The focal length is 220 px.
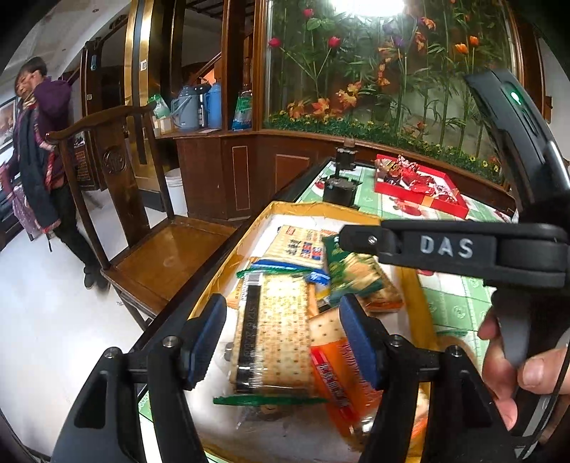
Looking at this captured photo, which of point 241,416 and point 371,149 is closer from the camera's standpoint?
point 241,416

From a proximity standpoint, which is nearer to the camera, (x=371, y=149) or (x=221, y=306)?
(x=221, y=306)

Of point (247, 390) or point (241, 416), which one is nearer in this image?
point (247, 390)

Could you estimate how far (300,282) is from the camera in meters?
0.16

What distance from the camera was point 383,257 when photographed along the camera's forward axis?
0.269 feet

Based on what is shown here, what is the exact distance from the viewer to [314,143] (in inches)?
49.56

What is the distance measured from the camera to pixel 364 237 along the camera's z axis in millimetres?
129

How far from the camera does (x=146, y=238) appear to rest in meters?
0.74

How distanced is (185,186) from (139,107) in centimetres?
105.5

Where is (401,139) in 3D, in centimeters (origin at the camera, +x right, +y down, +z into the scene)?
(73.3, -62.3, 111.4)

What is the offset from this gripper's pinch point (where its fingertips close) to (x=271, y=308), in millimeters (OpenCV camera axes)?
(-7, 11, 10)

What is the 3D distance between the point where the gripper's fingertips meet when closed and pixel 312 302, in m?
0.05

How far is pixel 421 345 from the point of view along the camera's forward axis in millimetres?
144

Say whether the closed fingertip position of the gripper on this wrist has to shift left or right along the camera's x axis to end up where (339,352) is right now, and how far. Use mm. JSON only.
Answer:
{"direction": "right", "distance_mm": 37}

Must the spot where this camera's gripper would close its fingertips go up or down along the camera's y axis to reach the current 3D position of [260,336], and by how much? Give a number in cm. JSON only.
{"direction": "down", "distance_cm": 2.4}

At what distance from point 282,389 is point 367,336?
2.26 inches

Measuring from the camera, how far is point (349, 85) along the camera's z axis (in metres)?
1.03

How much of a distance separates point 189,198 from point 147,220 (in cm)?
97.8

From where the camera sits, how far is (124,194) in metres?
0.61

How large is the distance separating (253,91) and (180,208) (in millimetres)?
1193

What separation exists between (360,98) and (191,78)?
1451 millimetres

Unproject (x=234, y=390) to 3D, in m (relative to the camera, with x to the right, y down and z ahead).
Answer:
(-0.027, 0.083, 0.097)

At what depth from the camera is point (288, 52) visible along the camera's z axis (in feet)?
3.35

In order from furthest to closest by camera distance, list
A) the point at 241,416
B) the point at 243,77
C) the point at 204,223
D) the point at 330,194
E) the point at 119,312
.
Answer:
1. the point at 243,77
2. the point at 119,312
3. the point at 204,223
4. the point at 330,194
5. the point at 241,416

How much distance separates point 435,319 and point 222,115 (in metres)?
1.60

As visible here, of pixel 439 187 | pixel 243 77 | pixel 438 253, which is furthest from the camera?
pixel 243 77

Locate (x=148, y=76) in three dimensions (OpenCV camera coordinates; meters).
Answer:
(-1.138, -1.377, 1.192)
